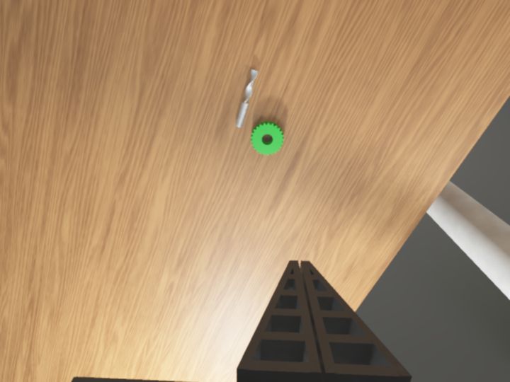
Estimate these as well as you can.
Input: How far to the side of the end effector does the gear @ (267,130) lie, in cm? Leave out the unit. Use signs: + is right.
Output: -1.3
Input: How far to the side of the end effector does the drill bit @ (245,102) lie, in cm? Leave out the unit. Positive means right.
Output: -4.2
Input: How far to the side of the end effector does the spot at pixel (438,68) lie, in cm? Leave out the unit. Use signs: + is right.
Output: +19.4
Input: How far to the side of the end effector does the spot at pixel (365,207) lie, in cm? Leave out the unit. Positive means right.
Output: +13.3
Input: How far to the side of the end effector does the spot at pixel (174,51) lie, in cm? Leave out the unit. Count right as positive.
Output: -12.9
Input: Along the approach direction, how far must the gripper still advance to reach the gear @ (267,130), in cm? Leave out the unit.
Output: 29.9
